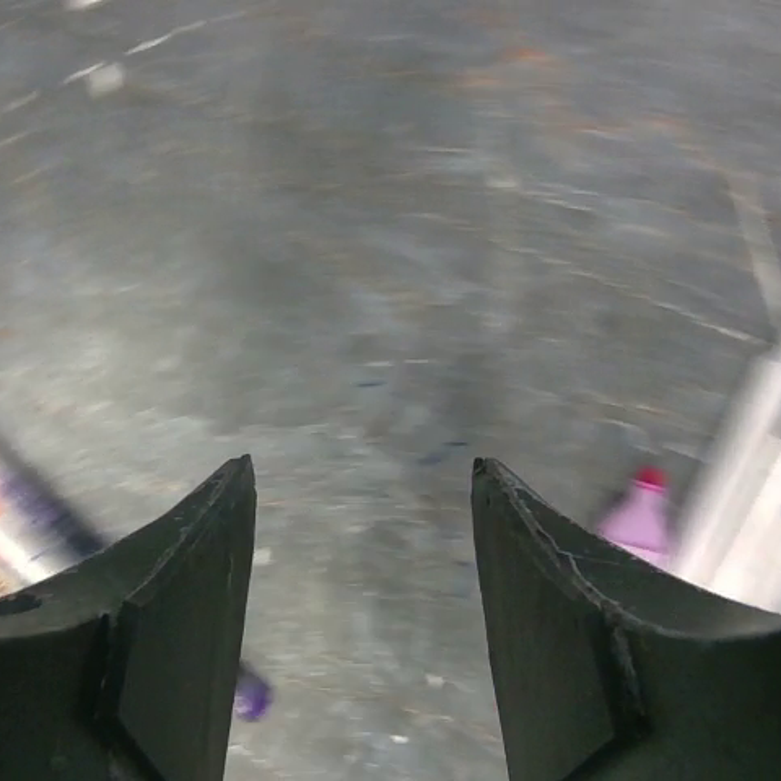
The red cap at 651,475 sideways from the fingers: how far?
a: right 4 in
b: left 4 in
Answer:
a
4 in forward along the gripper axis — would that still leave it short of the red cap at 651,475?
a: Yes
b: No
Answer:
b
State whether the slim white plastic pen barrel at 780,370 appears left or right of the gripper.
a: right
b: left
Answer:
a
Give me the range from the camera to the slim white plastic pen barrel at 780,370.
a: 9 in
b: 6 in
Answer:
a
